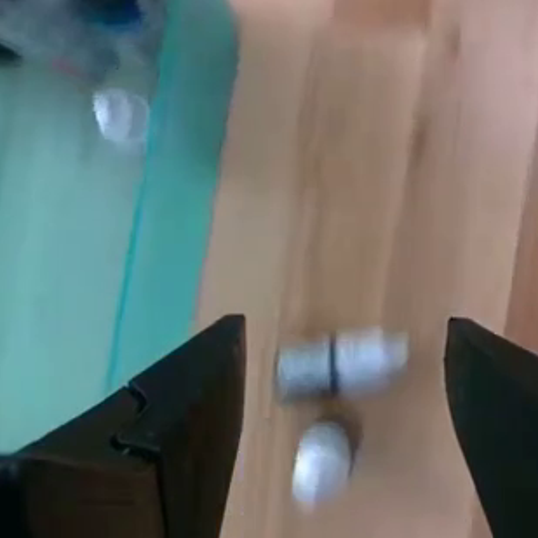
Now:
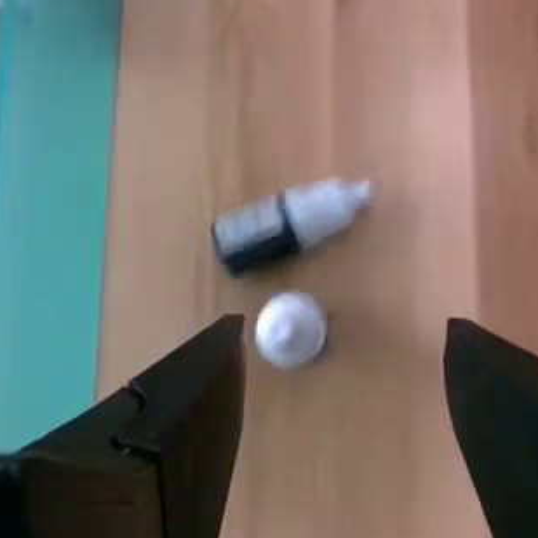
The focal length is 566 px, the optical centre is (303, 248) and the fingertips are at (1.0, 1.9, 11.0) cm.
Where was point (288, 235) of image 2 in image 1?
[333, 380]
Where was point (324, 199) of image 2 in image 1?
[368, 352]
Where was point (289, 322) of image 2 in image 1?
[323, 462]
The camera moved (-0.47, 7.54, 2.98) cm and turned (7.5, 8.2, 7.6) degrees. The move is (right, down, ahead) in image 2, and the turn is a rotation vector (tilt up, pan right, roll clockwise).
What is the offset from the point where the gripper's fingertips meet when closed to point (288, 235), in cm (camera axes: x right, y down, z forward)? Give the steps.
Same point in image 1: (333, 380)
Lens distortion: small
With the camera's turn undone = (333, 380) rotated by (-7.5, -8.2, -7.6) degrees = (275, 461)
Parallax in y = 461 - 235 = 226 px
Pixels from centre = 461 - 248 = 213 px
Depth = (focal length * move down - pixels from centre * move ahead) / parallax = (566 * 7.54 - 213 * 2.98) / 226 = (4267.64 - 634.74) / 226 = 3632.9 / 226 = 16.1 cm
Right of the camera = (x - centre x) * depth / focal length = (288 - 303) * 16.1 / 566 = -0.4 cm
Down from the camera = (y - centre y) * depth / focal length = (235 - 248) * 16.1 / 566 = -0.4 cm
Offset = (right, down, depth) - fingertips = (-0.4, -0.4, 16.1) - (1.0, 1.9, 11.0) = (-1.4, -2.3, 5.1) cm
Would the fingertips close on that exact spot? no
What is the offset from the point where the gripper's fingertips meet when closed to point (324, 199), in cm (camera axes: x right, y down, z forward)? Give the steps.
Same point in image 1: (368, 352)
Lens distortion: small
With the camera's turn undone = (368, 352) rotated by (-7.5, -8.2, -7.6) degrees = (306, 425)
Parallax in y = 425 - 199 = 226 px
Pixels from centre = 425 - 248 = 177 px
Depth = (focal length * move down - pixels from centre * move ahead) / parallax = (566 * 7.54 - 177 * 2.98) / 226 = (4267.64 - 527.46) / 226 = 3740.18 / 226 = 16.5 cm
Right of the camera = (x - centre x) * depth / focal length = (324 - 303) * 16.5 / 566 = 0.6 cm
Down from the camera = (y - centre y) * depth / focal length = (199 - 248) * 16.5 / 566 = -1.4 cm
Offset = (right, down, depth) - fingertips = (0.6, -1.4, 16.5) - (1.0, 1.9, 11.0) = (-0.4, -3.3, 5.5) cm
Would the fingertips close on that exact spot? no
